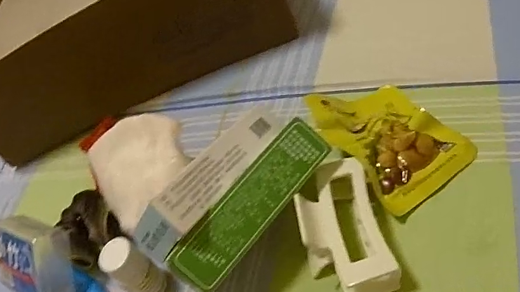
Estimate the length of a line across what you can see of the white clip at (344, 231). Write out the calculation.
Real size: about 4.2 cm
Edge pixels: (305, 246), (375, 221)
Apparent size = sqrt((375 - 305)^2 + (246 - 221)^2) = 74 px
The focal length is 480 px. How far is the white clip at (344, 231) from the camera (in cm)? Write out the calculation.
Distance = focal length * real size / apparent size = 480 * 4.2 / 74 = 27.2 cm
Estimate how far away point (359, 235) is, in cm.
28.3
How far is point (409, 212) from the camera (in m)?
0.297
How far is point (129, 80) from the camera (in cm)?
40.5
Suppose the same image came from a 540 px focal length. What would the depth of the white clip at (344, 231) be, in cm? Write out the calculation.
Distance = focal length * real size / apparent size = 540 * 4.2 / 74 = 30.6 cm
